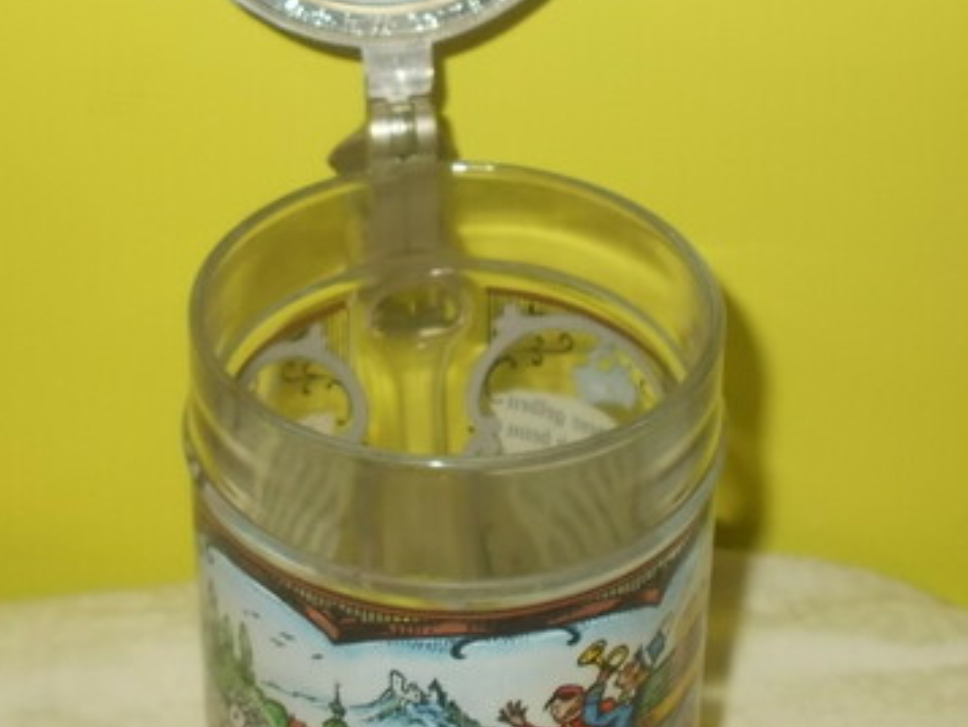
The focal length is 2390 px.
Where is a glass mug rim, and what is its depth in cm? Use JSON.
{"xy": [492, 465], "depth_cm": 34.9}
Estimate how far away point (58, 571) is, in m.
0.504
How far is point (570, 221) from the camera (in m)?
0.415
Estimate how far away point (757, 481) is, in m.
0.494
